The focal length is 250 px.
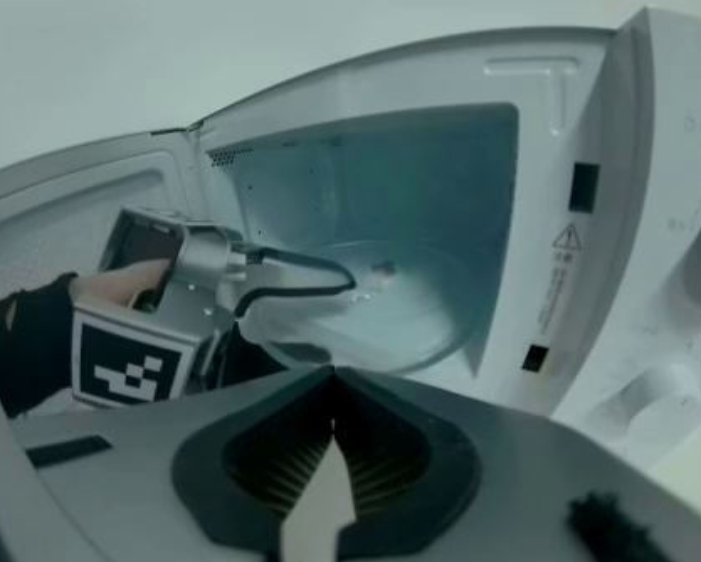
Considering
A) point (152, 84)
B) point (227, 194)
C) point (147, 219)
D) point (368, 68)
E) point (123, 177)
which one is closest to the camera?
point (368, 68)

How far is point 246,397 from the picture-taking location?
0.258ft

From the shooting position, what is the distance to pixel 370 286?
31.4 centimetres

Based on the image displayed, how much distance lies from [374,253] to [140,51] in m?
0.566

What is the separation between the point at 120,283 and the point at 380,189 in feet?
1.275

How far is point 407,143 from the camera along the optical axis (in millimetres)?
349

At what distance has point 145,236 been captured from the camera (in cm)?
14.7

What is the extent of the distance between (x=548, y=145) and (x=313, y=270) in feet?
0.531

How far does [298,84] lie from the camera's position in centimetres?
13.2

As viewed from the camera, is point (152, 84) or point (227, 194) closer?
point (227, 194)

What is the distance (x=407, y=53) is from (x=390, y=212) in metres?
0.335

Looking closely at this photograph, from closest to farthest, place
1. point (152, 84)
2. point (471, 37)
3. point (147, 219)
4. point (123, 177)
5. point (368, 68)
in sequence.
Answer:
point (471, 37) → point (368, 68) → point (147, 219) → point (123, 177) → point (152, 84)

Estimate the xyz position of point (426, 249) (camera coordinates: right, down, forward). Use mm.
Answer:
(115, -45, 373)

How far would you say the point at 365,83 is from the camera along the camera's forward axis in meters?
0.112

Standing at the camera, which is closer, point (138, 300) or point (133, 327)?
point (133, 327)

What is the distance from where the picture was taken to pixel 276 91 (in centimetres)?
14.2

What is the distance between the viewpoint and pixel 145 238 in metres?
0.148

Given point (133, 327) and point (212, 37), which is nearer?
point (133, 327)

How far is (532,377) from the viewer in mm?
144

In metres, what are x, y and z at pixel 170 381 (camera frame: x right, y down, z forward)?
(-0.076, 0.045, 0.093)

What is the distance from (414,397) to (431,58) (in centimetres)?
14.5

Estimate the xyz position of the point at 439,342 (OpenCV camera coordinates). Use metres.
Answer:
(0.077, 0.054, 0.216)

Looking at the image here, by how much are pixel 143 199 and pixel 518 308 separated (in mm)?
320
